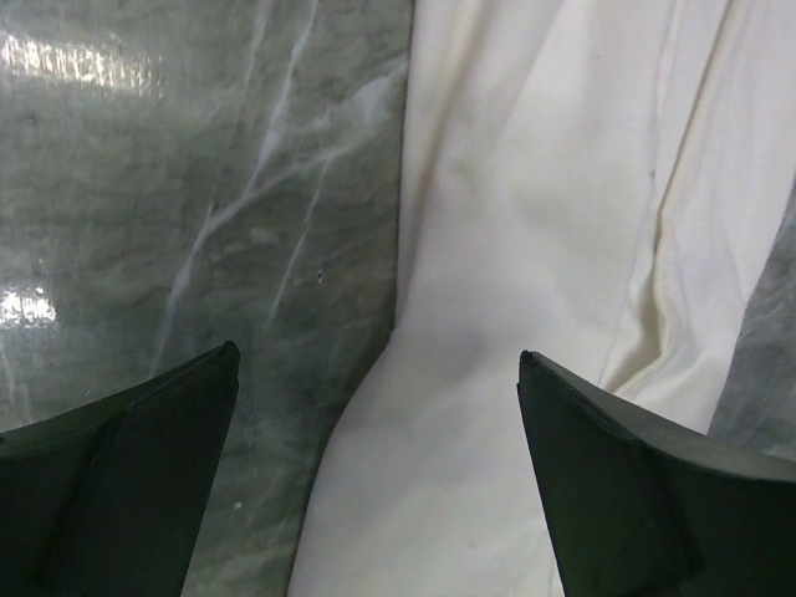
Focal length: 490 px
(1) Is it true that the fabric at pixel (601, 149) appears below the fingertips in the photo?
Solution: no
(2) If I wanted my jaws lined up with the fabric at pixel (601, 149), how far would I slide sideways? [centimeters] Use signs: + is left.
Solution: -8.8
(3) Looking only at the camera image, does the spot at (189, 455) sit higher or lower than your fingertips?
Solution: lower
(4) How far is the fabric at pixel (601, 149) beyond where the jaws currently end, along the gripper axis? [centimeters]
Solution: 9.2
